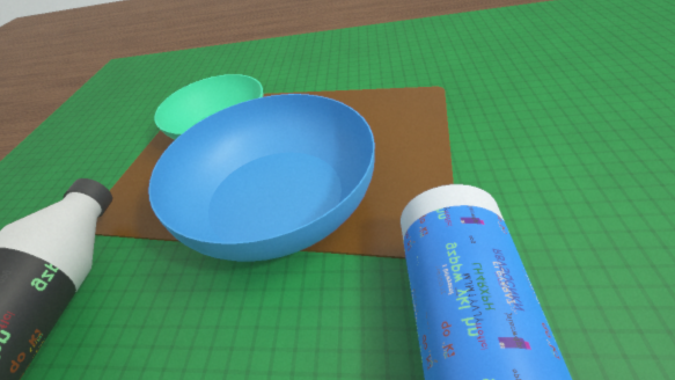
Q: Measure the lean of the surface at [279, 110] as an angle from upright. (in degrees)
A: 14 degrees
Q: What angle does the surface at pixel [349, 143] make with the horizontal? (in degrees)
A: 53 degrees
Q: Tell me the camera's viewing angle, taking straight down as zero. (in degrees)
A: 46 degrees
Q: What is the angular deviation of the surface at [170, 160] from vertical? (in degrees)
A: 7 degrees
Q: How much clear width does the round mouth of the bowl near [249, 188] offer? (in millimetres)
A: 154 mm
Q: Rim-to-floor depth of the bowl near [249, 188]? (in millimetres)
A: 42 mm
